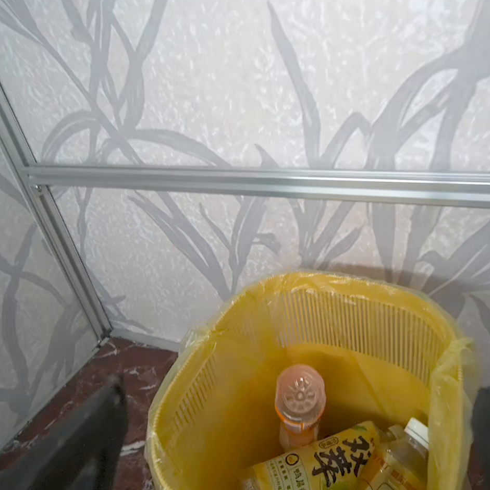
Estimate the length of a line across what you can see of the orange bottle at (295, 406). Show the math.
Real size ≈ 5.7 cm
Endpoints: (275, 409), (325, 403)
Apparent size = √((325 - 275)² + (409 - 403)²) = 50 px
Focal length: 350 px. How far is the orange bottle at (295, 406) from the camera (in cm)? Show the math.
Distance = focal length × real size / apparent size = 350 × 5.7 / 50 = 39.9 cm
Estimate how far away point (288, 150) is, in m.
0.49
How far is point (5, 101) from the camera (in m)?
0.65
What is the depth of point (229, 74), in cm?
47.7
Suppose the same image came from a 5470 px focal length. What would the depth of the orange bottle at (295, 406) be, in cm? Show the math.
Distance = focal length × real size / apparent size = 5470 × 5.7 / 50 = 623.6 cm
